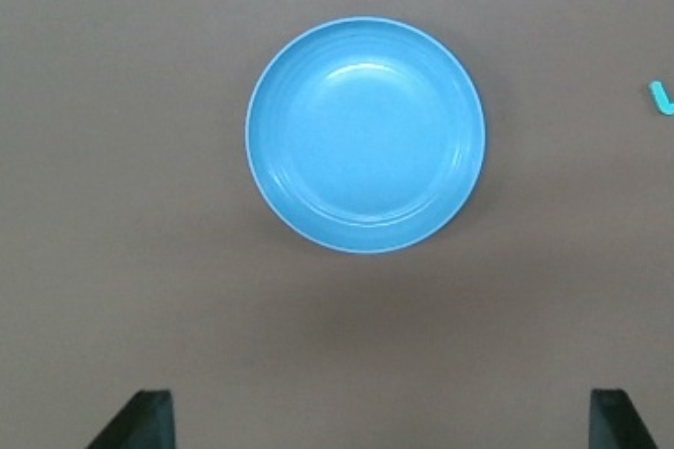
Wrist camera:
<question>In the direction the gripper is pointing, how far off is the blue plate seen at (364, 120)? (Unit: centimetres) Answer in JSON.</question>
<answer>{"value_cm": 43.8}</answer>
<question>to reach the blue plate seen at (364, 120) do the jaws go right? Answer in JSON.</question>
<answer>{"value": false}</answer>
